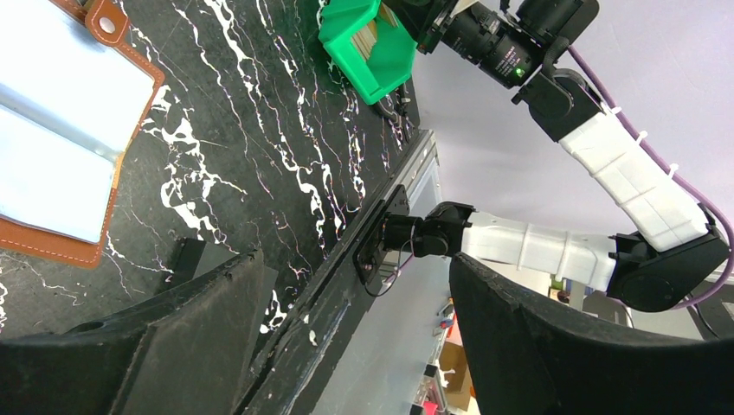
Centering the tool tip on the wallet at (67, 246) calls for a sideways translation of 16.5 cm left.
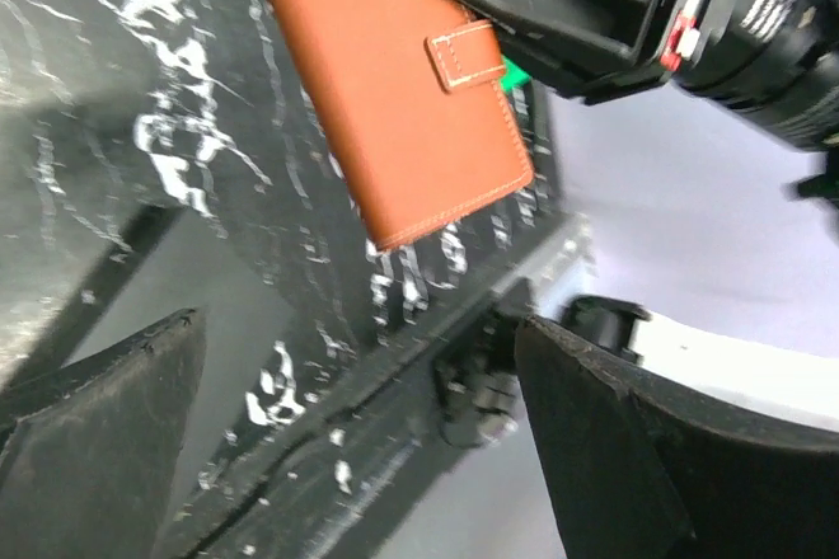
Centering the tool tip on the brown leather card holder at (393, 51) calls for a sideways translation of 1.1 cm right.
